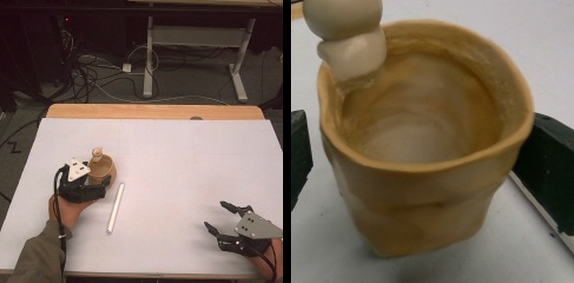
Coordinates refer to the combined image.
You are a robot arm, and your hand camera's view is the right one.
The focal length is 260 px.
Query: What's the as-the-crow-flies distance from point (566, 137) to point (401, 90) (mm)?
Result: 68 mm
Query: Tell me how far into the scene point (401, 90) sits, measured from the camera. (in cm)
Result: 11.7 cm
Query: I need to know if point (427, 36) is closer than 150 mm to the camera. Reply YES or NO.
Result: YES
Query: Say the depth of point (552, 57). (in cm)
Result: 24.5 cm
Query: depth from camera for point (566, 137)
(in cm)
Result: 8.4 cm
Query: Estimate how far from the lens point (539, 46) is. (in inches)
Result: 10.1 in
